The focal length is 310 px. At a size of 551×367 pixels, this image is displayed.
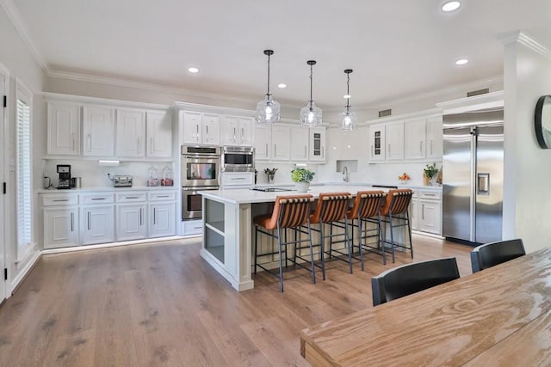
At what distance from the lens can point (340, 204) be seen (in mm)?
3463

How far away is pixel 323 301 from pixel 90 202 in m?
3.79

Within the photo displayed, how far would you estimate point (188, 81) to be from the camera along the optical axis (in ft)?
16.8

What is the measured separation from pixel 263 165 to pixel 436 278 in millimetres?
5504

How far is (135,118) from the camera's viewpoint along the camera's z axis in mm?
5086

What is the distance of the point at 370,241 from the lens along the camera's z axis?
179 inches

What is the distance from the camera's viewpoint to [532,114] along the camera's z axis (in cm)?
353

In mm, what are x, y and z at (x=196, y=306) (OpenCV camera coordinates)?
(-690, 1078, 2691)

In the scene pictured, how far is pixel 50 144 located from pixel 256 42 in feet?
11.1

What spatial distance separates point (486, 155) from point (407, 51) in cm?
204

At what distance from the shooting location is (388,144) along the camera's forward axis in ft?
21.0

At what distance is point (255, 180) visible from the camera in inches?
244

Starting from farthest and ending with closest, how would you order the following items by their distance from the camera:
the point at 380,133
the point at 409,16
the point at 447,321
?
the point at 380,133 > the point at 409,16 > the point at 447,321

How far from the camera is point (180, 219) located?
5.29 m

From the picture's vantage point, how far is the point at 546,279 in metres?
1.21

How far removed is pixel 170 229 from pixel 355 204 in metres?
3.22

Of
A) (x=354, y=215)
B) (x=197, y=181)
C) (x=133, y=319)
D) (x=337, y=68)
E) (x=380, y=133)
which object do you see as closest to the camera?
(x=133, y=319)

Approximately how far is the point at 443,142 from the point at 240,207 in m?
3.84

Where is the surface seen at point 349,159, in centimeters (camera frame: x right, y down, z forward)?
(173, -56, 712)

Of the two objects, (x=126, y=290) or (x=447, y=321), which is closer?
(x=447, y=321)

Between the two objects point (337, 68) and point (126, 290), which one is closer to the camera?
point (126, 290)

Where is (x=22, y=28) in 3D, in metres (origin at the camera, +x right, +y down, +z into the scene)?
(-2.64, -1.62, 3.21)

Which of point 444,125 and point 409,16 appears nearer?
point 409,16
